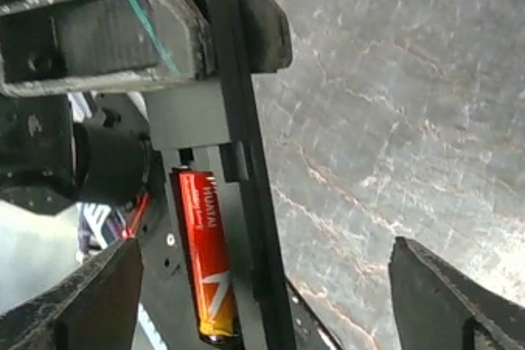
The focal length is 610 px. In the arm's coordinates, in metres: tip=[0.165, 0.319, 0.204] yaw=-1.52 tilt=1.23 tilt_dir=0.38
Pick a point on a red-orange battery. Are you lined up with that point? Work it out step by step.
Red-orange battery: pixel (204, 227)
Going straight down, the gripper lands at: (263, 249)
Gap right in the picture ≈ -0.010 m
Gap up in the picture ≈ 0.006 m
Picture right, in the arm's axes = (cos(yaw), sin(yaw)) = (cos(-1.52), sin(-1.52)) = (0.051, -0.999)
Picture up, in the arm's axes = (-sin(yaw), cos(yaw)) = (0.999, 0.051)
Move = gap right × picture right + gap up × picture up = -0.010 × (0.051, -0.999) + 0.006 × (0.999, 0.051) = (0.005, 0.010) m
New position = tip + move = (0.165, 0.319) + (0.005, 0.010) = (0.170, 0.329) m
Length of the move = √(0.005² + 0.010²) = 0.011 m
Lined up (within 0.02 m)? 0.011 < 0.02, so yes
